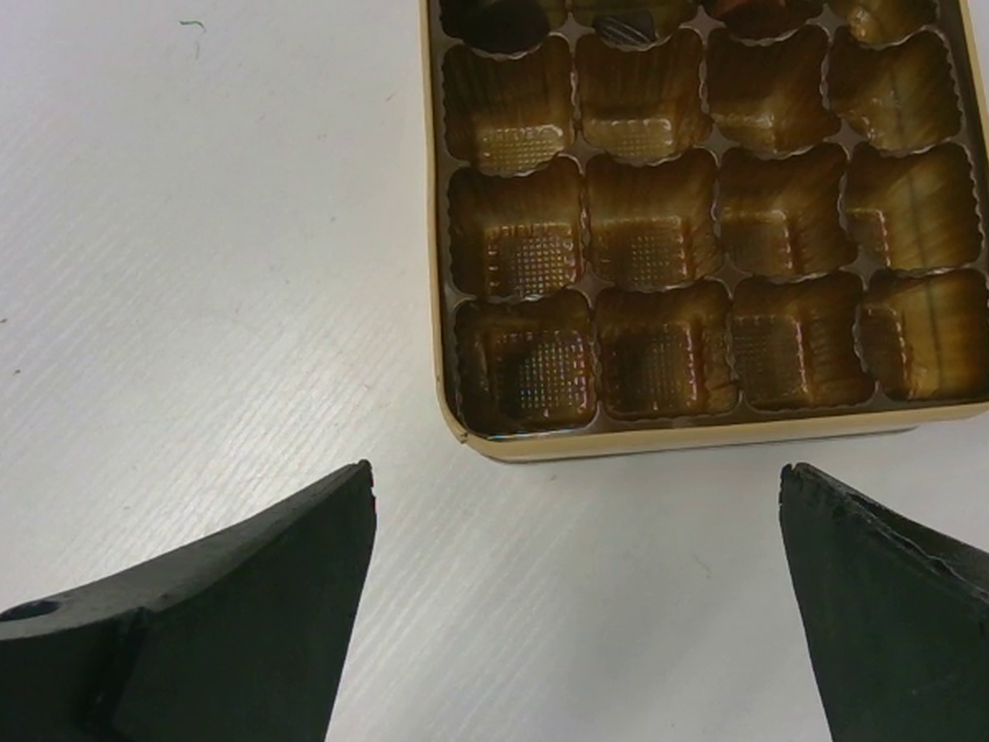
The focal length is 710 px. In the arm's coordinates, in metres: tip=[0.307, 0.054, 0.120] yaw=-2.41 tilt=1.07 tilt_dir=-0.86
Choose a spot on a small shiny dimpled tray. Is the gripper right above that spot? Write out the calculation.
Small shiny dimpled tray: pixel (723, 270)
Going straight down, the gripper lands at: (562, 498)
Error right in the image ≈ 0.048 m
Error up in the image ≈ 0.067 m
Image right, in the arm's axes = (cos(yaw), sin(yaw)) = (cos(-2.41), sin(-2.41)) = (-0.744, -0.668)
Image up, in the arm's axes = (-sin(yaw), cos(yaw)) = (0.668, -0.744)
Move = error right × image right + error up × image up = 0.048 × (-0.744, -0.668) + 0.067 × (0.668, -0.744) = (0.009, -0.082) m
Goal = tip + move = (0.307, 0.054) + (0.009, -0.082) = (0.316, -0.028) m
Length of the move = √(0.009² + (-0.082)²) = 0.082 m
Lined up (within 0.02 m)? 0.082 ≥ 0.02, so no
